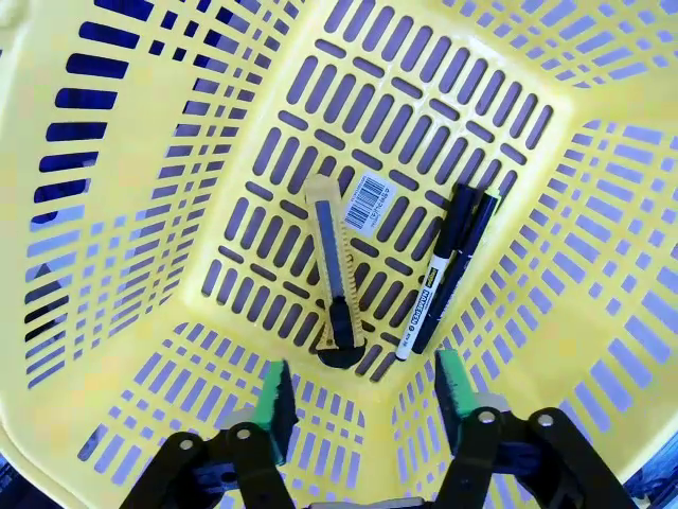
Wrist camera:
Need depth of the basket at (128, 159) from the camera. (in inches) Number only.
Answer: 5.8
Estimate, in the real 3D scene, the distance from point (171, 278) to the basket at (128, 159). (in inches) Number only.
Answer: 5.0
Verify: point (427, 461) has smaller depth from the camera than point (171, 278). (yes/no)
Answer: yes
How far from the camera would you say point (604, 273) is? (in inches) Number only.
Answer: 6.1
